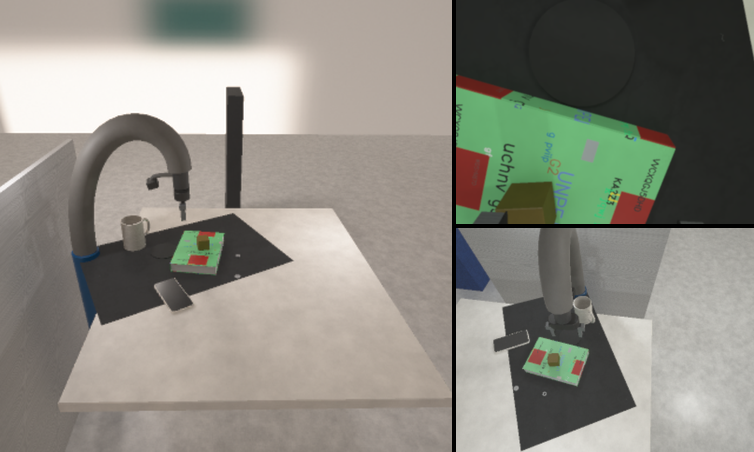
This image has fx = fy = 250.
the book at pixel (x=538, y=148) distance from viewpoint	9 inches.
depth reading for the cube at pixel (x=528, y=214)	8 inches.
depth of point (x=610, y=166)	9 inches.
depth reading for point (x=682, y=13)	9 inches.
